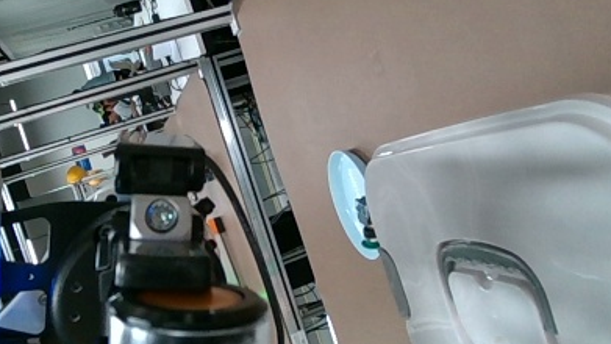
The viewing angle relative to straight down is 75°.
